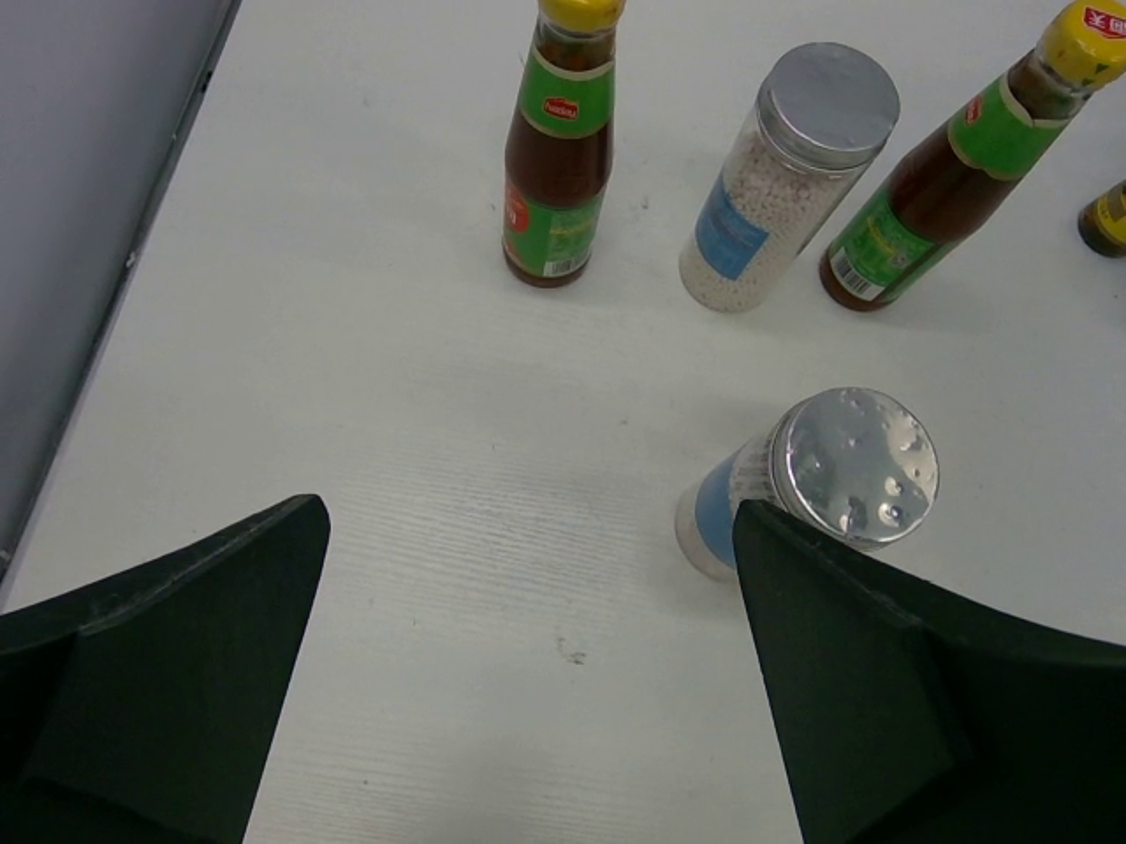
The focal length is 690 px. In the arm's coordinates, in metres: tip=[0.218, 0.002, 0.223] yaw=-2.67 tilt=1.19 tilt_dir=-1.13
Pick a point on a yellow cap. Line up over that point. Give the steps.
Yellow cap: at (1084, 39)
Where the gripper would land: (508, 593)
Offset right in the picture ≈ 0.200 m
Offset up in the picture ≈ 0.184 m
Picture right, in the arm's axes = (cos(yaw), sin(yaw)) = (cos(-2.67), sin(-2.67)) = (-0.891, -0.454)
Picture up, in the arm's axes = (-sin(yaw), cos(yaw)) = (0.454, -0.891)
Move = offset right · picture right + offset up · picture up = 0.200 · (-0.891, -0.454) + 0.184 · (0.454, -0.891) = (-0.095, -0.255) m
New position = tip + move = (0.218, 0.002) + (-0.095, -0.255) = (0.123, -0.253) m
Length of the move = √((-0.095)² + (-0.255)²) = 0.272 m
Lined up already (within 0.02 m)? 0.272 ≥ 0.02, so no
